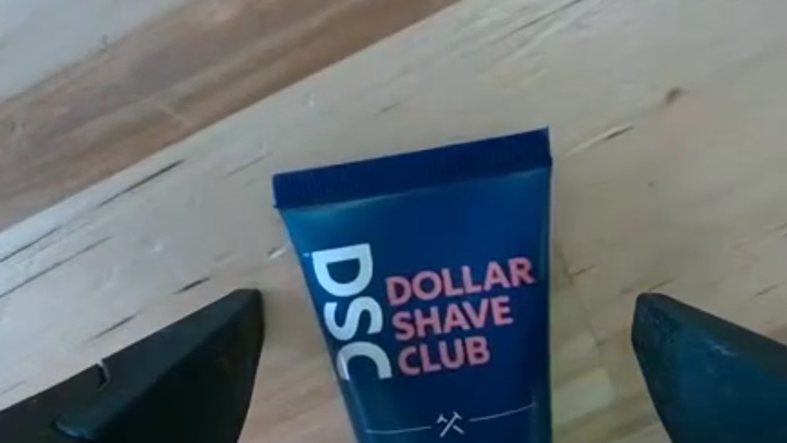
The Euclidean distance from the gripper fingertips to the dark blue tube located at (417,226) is 25 mm.
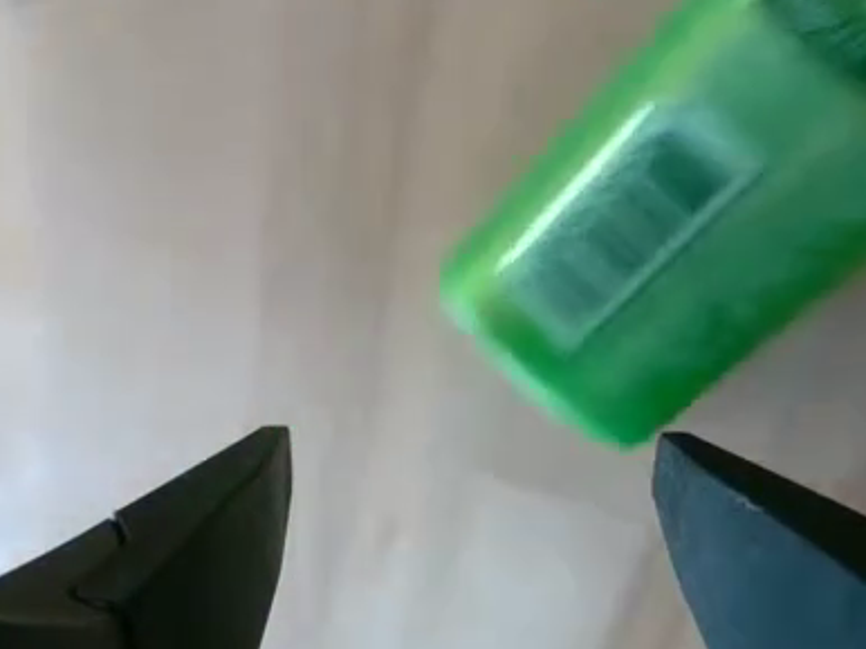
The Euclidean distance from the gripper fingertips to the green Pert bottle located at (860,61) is 70 mm.
